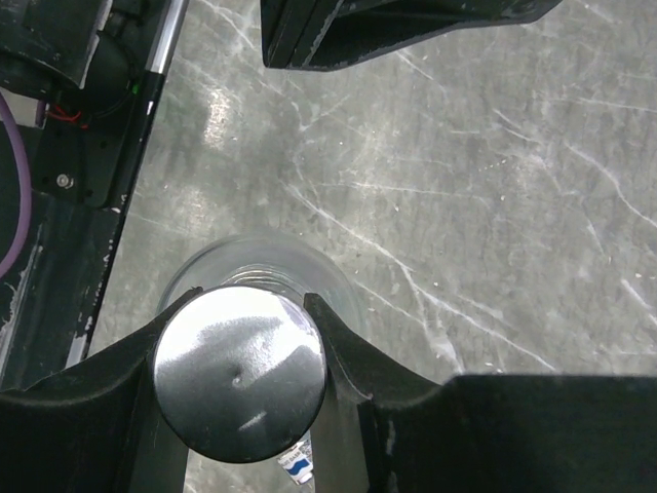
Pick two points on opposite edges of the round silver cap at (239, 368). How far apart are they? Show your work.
Physical size ≈ 3.5 cm
Edge pixels: (239, 286), (239, 462)
Size in the image = 462 - 286 = 176 px
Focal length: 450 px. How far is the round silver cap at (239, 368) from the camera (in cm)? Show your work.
Depth = focal length · physical size / size in the image = 450 · 3.5 / 176 = 8.9 cm
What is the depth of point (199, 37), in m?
0.357
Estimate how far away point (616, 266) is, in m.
0.310
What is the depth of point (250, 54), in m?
0.351
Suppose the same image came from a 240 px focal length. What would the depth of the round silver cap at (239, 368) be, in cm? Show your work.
Depth = focal length · physical size / size in the image = 240 · 3.5 / 176 = 4.8 cm
